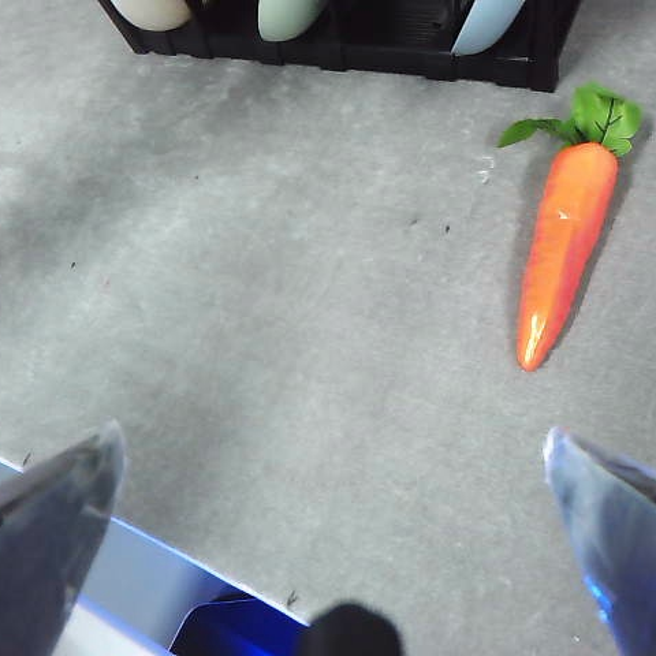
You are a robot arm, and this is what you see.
### On which side, left or right, of the fingers is the rack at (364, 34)?
a) right
b) left
a

### Figure out the distance from the fingertips to the carrot.
a) 0.332 m
b) 0.165 m
c) 0.081 m
a

### Give the depth of the rack relative to the camera.
a) 1.070 m
b) 0.224 m
c) 0.490 m
c

